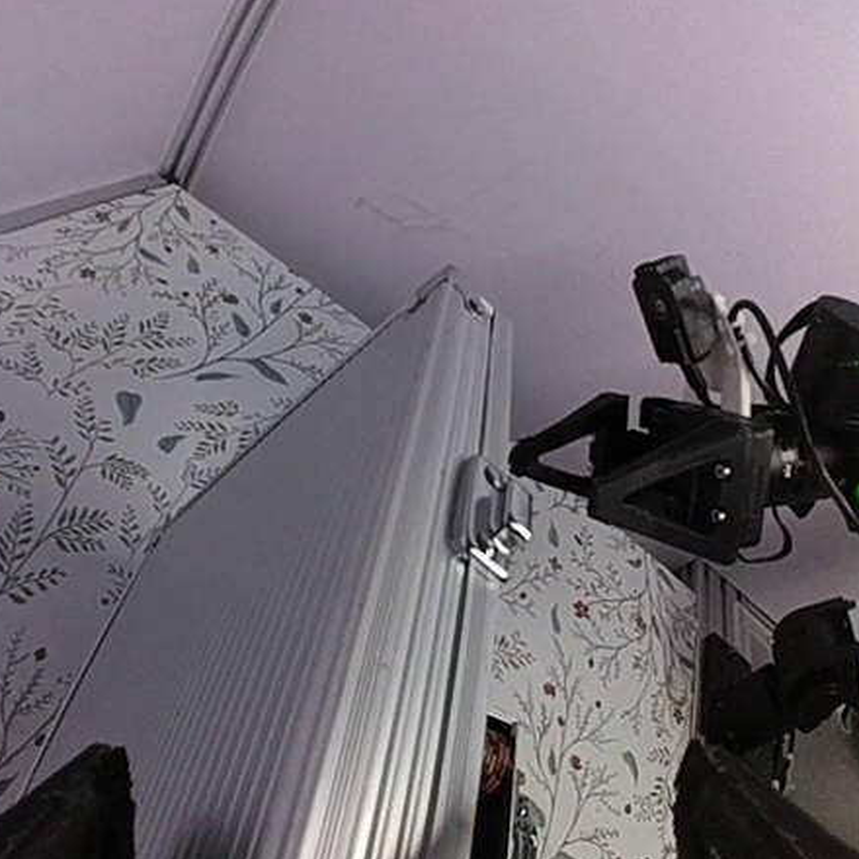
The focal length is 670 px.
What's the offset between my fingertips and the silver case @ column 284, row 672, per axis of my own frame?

left by 0.020 m, up by 0.008 m and forward by 0.018 m

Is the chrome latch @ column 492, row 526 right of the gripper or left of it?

right

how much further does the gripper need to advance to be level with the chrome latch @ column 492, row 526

about 0.052 m

